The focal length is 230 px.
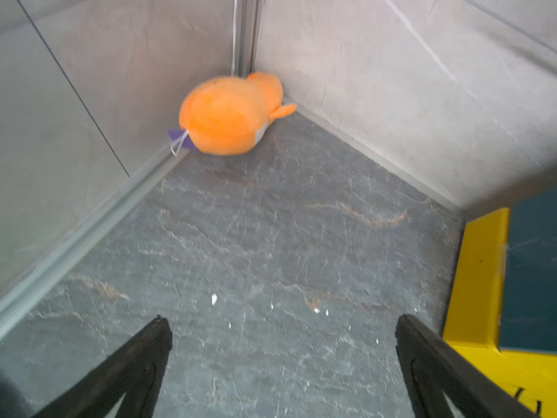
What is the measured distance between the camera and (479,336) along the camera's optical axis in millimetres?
272

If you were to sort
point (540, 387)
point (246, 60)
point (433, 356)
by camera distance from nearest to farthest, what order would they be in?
point (433, 356)
point (540, 387)
point (246, 60)

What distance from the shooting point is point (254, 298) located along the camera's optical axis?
0.296 meters

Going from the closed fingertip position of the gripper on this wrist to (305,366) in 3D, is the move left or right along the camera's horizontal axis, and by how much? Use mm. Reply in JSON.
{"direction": "right", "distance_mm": 29}

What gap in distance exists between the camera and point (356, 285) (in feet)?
1.078

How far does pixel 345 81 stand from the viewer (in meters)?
0.390

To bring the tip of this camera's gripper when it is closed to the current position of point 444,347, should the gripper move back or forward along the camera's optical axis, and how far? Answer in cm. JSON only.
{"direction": "back", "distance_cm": 2.2}

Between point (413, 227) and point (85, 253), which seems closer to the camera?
point (85, 253)

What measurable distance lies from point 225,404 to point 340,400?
129mm

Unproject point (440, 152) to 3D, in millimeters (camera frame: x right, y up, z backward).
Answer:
(283, 93, -397)

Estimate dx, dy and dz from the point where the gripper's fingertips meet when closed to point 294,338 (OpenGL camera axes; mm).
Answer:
(18, -99, -190)

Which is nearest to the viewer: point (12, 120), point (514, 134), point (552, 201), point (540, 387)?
point (12, 120)

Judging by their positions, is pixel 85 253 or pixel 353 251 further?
pixel 353 251

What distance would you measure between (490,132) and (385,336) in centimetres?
31.9

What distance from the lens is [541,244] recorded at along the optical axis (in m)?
0.266

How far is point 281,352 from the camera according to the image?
0.915 ft

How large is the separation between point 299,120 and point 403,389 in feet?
1.326

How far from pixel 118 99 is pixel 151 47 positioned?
2.95 inches

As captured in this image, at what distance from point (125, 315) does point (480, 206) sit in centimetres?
58.5

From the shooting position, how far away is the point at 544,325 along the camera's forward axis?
221 mm

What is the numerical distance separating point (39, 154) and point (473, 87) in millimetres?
530

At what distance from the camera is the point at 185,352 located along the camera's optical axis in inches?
10.30

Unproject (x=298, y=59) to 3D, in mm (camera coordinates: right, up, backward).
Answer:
(36, 247, -402)

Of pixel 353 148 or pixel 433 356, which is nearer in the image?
pixel 433 356

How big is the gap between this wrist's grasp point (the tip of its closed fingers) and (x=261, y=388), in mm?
215

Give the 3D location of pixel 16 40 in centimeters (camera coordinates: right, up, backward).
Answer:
(-20.7, 12.5, -18.3)

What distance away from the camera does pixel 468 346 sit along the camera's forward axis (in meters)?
0.279
